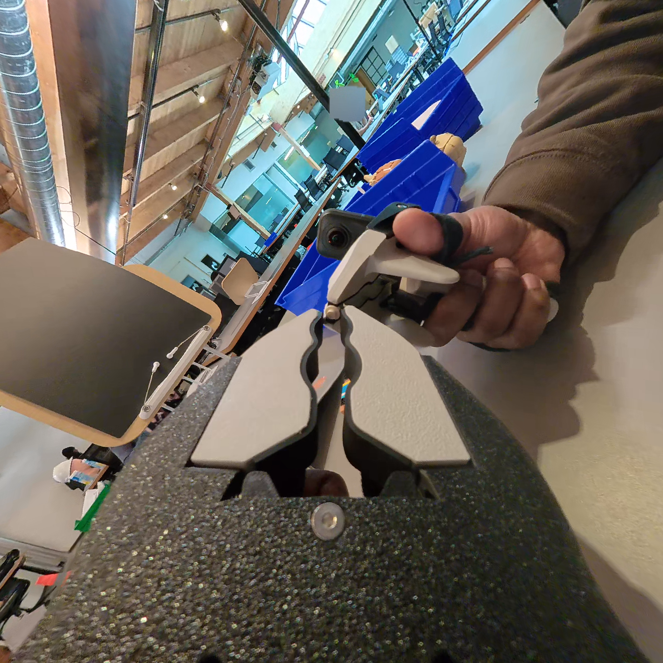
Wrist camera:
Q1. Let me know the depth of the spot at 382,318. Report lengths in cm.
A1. 18 centimeters.

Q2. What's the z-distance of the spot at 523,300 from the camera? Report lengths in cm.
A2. 17 centimeters.

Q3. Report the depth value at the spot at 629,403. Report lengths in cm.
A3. 15 centimeters.

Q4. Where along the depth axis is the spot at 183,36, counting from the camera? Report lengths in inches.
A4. 155 inches.

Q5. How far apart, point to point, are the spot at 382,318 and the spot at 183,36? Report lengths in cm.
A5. 600 centimeters.

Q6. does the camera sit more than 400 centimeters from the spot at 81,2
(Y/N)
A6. N.

